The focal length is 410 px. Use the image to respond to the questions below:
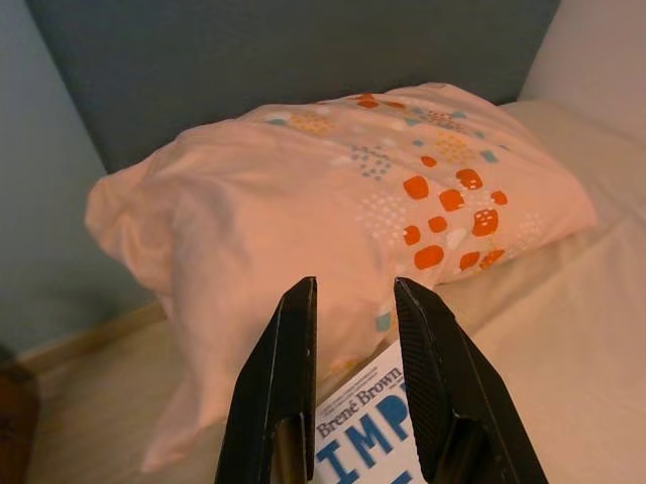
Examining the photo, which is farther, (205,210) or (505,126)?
(505,126)

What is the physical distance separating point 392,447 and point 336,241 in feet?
0.658

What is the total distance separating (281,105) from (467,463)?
21.74 inches

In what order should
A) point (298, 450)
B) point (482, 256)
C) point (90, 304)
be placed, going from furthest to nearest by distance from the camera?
point (90, 304) → point (482, 256) → point (298, 450)

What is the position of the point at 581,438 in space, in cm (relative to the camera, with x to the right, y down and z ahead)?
(25.2, 19.7, 40.7)

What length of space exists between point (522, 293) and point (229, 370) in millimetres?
381

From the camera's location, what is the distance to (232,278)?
1.290 ft

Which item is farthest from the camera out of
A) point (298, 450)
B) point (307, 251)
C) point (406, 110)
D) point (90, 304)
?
point (90, 304)

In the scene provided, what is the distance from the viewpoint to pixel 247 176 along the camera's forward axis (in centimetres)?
45.4

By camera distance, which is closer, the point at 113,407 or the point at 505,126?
the point at 505,126

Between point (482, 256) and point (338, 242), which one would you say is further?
point (482, 256)

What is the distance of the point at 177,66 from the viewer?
0.487 meters

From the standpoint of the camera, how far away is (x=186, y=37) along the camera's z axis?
472mm

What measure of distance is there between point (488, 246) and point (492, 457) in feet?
1.529

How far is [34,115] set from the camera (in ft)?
1.740

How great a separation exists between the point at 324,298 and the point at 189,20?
345mm

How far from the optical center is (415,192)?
0.471m

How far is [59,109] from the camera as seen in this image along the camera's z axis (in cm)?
53.9

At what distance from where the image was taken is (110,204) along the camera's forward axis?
0.529 m

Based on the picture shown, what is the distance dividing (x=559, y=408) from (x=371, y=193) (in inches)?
11.76

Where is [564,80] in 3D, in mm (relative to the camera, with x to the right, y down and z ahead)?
(499, -330, 861)

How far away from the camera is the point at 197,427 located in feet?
1.199

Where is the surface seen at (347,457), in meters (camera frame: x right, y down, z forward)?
(0.021, 0.204, 0.383)
